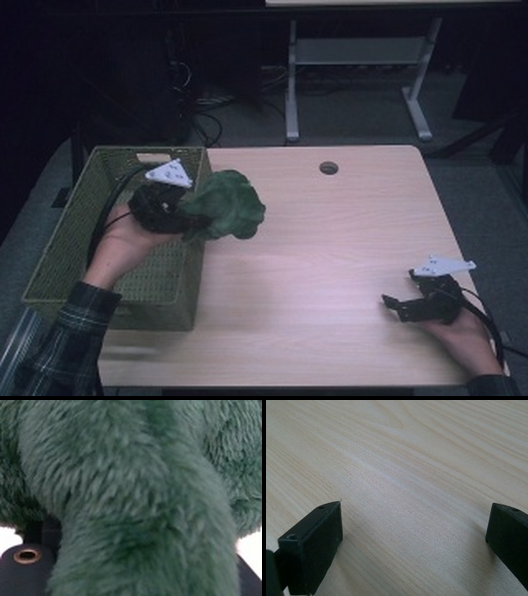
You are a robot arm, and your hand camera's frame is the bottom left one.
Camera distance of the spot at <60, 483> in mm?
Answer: Seen from the camera, the spot at <60, 483> lies at a depth of 70mm.
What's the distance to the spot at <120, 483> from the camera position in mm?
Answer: The camera's distance to the spot at <120, 483> comes out to 66mm.
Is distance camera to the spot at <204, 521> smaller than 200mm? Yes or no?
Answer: Yes.
